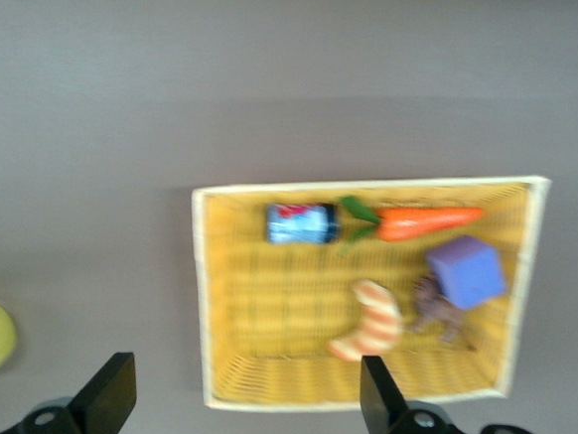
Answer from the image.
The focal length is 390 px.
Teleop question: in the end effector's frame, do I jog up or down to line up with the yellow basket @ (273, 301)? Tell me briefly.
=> You'd move down.
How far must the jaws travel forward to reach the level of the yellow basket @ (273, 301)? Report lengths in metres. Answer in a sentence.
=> To be level with the yellow basket @ (273, 301), the gripper must still advance 0.335 metres.
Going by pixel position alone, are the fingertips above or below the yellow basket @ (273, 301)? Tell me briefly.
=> The fingertips appear below the yellow basket @ (273, 301) in the photo.
